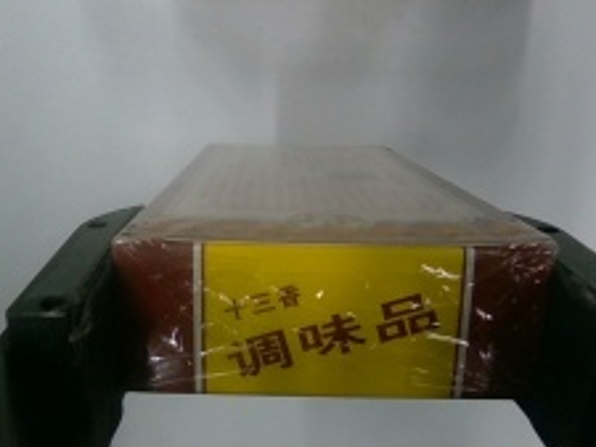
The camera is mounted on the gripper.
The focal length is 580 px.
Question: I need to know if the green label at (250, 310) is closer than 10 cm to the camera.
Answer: No green label visible.

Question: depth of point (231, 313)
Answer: 7.9 cm.

